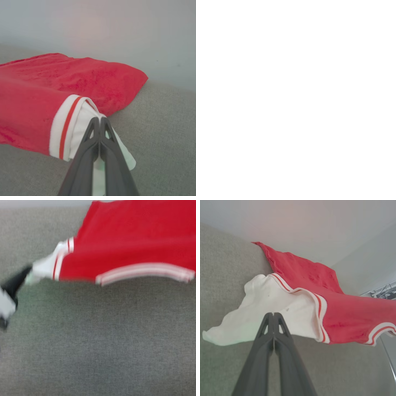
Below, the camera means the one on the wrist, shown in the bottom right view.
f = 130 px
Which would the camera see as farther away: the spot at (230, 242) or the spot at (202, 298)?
The spot at (230, 242)
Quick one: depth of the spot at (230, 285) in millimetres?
Approximately 206 mm
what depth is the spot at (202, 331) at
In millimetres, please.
Approximately 150 mm
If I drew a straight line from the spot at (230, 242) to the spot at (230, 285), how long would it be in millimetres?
Approximately 108 mm
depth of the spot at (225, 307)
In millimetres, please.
Approximately 183 mm
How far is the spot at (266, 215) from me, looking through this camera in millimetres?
Approximately 346 mm
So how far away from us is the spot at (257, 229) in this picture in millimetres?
Approximately 372 mm
